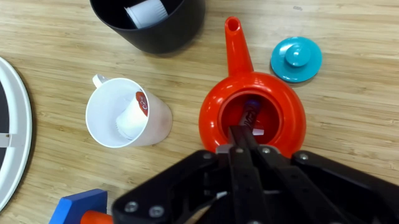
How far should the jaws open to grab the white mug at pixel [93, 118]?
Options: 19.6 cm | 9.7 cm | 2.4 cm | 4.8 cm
9.7 cm

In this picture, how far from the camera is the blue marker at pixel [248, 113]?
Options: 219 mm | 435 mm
219 mm

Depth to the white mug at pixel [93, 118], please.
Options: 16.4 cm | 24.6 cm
24.6 cm

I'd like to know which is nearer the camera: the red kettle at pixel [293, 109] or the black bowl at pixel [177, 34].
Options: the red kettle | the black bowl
the red kettle

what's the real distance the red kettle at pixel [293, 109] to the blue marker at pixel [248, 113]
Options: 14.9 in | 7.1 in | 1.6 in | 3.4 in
1.6 in

